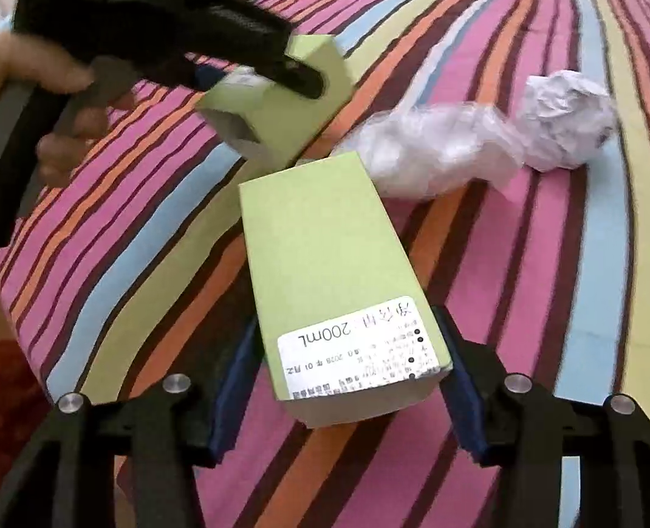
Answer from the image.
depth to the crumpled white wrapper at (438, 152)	0.153 m
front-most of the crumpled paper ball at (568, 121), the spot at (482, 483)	the spot at (482, 483)
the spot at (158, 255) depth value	0.230 m
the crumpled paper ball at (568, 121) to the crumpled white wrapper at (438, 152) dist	0.098 m
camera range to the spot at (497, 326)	0.169 m
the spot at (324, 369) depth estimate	0.098 m
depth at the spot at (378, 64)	0.319 m
